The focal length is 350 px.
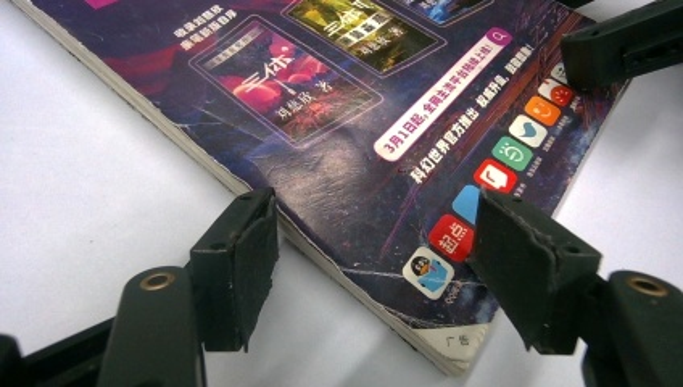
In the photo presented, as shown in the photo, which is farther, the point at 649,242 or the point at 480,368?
the point at 649,242

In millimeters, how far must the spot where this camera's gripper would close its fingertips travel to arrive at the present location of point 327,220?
23

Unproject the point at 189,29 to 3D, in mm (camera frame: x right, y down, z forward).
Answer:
(-55, -59, 125)

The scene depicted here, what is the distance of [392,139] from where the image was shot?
0.11m

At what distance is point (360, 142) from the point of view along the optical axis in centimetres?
11.0

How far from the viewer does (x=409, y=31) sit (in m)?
0.15

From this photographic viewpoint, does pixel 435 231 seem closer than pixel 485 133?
Yes

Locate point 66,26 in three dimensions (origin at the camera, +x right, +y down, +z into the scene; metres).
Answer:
(-0.099, -0.060, 0.125)

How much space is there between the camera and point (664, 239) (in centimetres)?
12.3

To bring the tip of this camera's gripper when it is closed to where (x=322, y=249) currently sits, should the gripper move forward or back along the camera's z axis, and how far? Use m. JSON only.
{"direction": "back", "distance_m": 0.021}

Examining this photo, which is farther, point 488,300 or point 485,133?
point 485,133

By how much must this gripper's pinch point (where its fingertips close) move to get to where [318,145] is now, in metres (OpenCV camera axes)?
(-0.017, -0.022, -0.006)

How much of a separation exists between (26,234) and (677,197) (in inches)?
8.76

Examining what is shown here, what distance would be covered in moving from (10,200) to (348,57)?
0.394 feet

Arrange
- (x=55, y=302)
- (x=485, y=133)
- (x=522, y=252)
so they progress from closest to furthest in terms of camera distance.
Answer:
(x=522, y=252)
(x=55, y=302)
(x=485, y=133)

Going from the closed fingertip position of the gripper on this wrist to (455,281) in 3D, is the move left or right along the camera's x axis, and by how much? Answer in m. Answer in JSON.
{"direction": "right", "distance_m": 0.020}

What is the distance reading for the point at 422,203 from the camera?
0.10 m

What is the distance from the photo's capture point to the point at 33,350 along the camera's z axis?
8.8cm

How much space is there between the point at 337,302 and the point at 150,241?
0.06 m

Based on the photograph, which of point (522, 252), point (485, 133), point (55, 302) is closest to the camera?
point (522, 252)

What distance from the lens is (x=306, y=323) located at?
9.8cm

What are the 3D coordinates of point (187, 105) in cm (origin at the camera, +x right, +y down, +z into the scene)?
(-4.8, -2.8, 10.9)

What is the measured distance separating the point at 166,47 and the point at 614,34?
156 mm

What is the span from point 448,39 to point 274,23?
0.07 metres

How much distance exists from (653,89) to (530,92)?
7.4cm

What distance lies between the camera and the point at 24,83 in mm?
129

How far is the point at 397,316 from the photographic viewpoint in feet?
0.31
